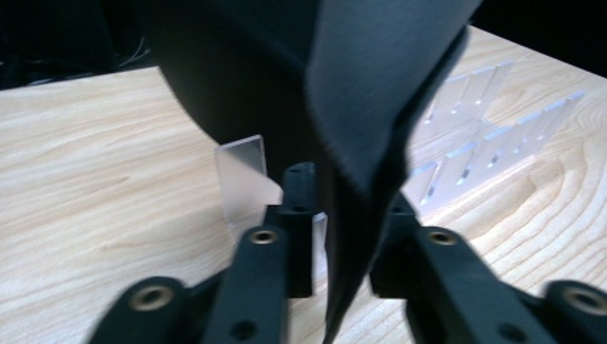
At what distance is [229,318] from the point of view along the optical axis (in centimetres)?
5.1

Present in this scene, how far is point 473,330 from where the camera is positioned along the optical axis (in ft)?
0.16

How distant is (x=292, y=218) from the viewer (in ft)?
0.27

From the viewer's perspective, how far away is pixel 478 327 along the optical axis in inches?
1.95

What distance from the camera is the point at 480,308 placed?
0.05m

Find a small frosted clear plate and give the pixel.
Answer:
[244, 182]

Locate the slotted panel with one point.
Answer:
(501, 148)

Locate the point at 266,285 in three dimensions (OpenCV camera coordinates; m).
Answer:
(-0.007, 0.022, 0.060)

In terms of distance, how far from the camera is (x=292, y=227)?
8.2 centimetres

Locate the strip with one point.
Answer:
(372, 86)

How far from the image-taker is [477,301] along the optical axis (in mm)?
55

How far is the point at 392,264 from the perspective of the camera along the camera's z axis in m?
0.08
